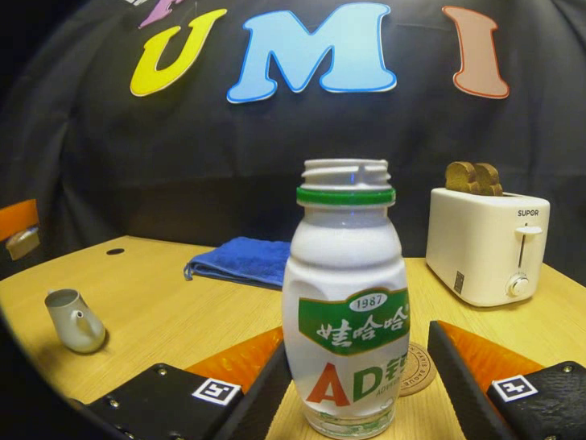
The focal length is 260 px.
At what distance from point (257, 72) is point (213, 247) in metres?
0.471

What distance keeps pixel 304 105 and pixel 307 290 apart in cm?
47.5

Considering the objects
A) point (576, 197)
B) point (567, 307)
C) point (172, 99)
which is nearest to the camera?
point (567, 307)

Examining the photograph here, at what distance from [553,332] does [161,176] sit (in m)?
0.839

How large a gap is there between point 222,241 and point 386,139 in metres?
0.450

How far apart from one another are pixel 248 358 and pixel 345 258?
0.266 ft

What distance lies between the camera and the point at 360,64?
419mm

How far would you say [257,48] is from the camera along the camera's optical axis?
0.466m

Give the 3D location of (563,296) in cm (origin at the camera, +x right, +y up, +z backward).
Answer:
(38.8, -14.0, -20.6)

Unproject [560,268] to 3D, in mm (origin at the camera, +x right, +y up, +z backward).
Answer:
(612, -142, -346)

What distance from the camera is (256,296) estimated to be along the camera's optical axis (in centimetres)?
36.6

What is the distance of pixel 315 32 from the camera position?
0.427m

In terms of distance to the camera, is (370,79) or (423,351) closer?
(423,351)

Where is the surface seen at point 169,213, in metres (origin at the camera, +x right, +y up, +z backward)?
(-0.337, 0.019, -0.637)

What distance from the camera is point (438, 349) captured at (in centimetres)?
10.8

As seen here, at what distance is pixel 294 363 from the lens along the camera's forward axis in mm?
103

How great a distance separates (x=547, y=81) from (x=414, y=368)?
0.718 metres

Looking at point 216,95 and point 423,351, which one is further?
point 216,95

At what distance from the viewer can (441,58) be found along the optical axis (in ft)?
1.217

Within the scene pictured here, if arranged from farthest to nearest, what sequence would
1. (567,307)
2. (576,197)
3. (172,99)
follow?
(172,99) > (576,197) > (567,307)

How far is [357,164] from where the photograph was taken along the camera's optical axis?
0.084 meters

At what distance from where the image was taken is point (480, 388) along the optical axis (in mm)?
57

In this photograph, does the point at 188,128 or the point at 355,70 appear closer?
the point at 355,70
